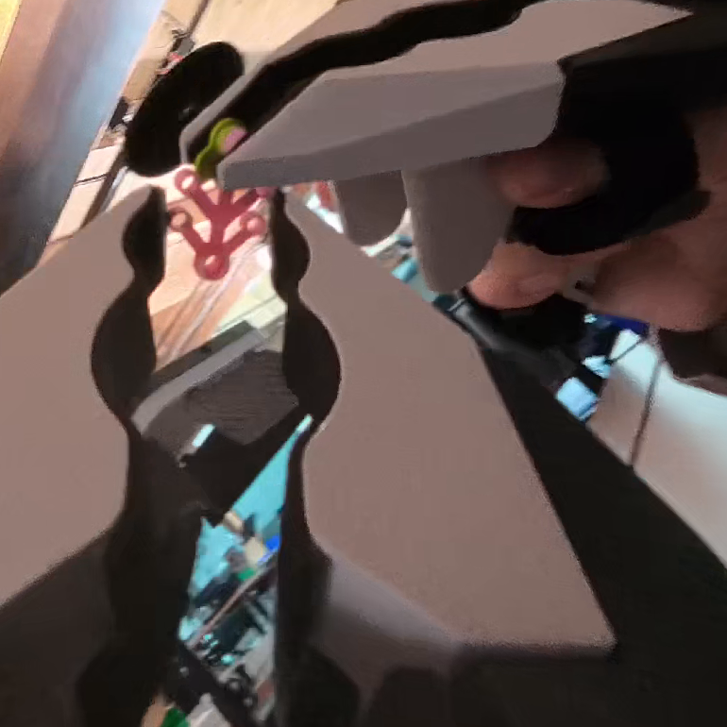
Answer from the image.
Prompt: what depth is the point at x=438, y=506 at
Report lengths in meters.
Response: Around 0.080 meters

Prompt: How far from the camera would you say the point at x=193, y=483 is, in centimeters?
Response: Around 59.2 centimeters

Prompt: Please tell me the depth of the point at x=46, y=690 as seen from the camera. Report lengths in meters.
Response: Around 0.061 meters

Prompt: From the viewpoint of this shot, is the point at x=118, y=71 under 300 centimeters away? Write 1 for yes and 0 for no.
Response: 1

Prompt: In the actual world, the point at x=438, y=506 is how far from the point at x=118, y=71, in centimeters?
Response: Around 254.5 centimeters

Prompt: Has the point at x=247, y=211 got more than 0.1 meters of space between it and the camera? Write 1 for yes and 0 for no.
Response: 1

